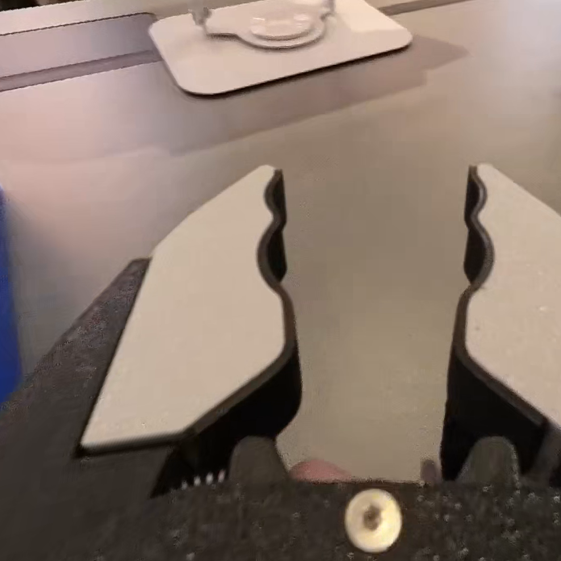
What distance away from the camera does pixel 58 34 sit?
18.47 inches

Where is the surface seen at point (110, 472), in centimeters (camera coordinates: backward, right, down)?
(-6.8, -1.9, 2.3)

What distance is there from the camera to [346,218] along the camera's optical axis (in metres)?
0.273

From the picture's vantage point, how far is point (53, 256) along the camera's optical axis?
286 millimetres

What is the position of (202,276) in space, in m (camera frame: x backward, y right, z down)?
(-0.093, -0.013, -0.002)

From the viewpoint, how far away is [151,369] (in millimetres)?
78

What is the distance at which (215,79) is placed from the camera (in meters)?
0.383

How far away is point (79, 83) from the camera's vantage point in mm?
405

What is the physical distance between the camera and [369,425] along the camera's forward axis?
0.659ft

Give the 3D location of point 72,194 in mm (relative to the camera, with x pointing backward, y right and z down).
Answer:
(-316, -123, -58)

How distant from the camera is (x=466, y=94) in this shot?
33.9 cm

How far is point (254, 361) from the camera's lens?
0.076 meters
